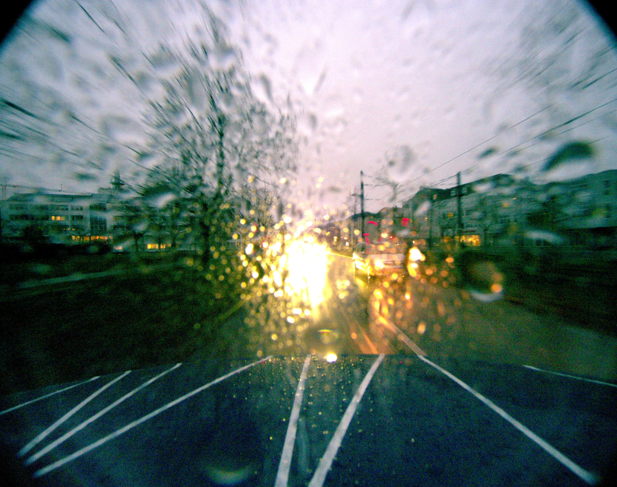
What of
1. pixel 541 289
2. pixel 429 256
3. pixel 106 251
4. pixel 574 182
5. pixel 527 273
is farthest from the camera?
pixel 106 251

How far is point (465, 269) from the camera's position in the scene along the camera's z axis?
11.3 meters

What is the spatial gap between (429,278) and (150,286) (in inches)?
448

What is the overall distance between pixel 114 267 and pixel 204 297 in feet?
53.2

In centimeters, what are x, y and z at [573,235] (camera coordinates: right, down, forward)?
(4232, -164, 3472)

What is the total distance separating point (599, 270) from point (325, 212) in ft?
121

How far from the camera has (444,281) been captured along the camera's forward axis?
777 cm

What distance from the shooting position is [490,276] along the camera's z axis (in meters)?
8.91

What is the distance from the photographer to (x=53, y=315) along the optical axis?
519 cm

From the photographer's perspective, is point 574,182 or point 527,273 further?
point 574,182

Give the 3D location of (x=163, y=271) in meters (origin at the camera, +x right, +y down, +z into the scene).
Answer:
(-9.31, 1.66, 13.84)

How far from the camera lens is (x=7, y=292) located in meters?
8.19

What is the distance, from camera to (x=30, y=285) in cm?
964

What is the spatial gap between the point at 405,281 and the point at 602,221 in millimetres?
45009

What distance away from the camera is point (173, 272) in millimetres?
13760

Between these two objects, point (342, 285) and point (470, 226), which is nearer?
point (342, 285)

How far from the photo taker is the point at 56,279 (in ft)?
37.0

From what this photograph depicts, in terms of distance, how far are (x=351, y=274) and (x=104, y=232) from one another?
102892mm

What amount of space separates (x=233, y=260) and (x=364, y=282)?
18.0m

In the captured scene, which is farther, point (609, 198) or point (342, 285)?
point (609, 198)

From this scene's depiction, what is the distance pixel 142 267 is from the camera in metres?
17.2

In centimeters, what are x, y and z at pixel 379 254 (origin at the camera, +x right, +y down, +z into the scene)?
(306, 38, 956)

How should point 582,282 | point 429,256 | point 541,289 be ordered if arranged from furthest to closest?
point 429,256 → point 582,282 → point 541,289
